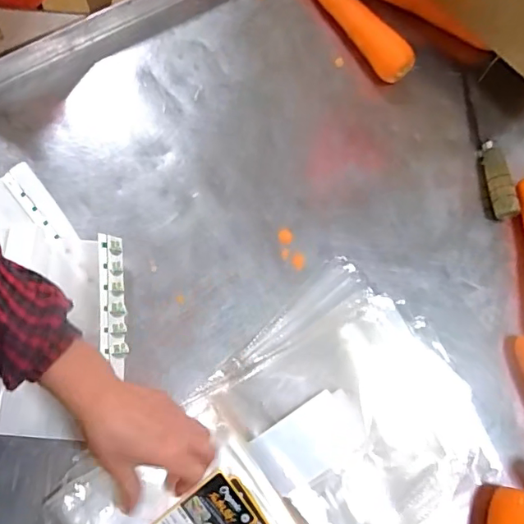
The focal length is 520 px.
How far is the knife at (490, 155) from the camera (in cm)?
62.3
